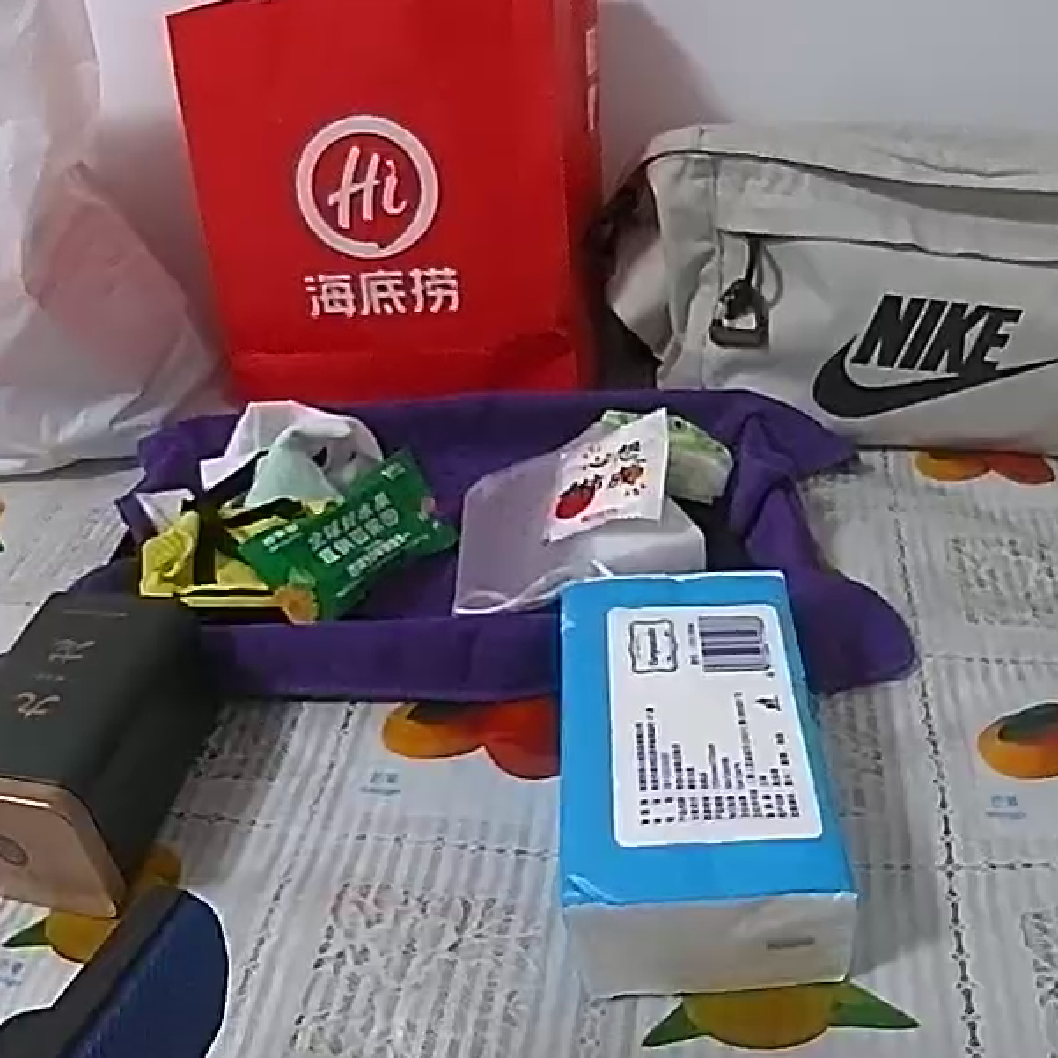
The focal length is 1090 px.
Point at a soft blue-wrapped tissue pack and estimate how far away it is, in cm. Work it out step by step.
Location: (706, 771)
Opposite edges: (558, 786), (835, 786)
Apparent size = 835 - 558 = 277 px
True size: about 8.9 cm
Distance = focal length * true size / apparent size = 1090 * 8.9 / 277 = 35.0 cm
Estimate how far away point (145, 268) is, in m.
0.59
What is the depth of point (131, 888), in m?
0.36
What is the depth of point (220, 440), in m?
0.59
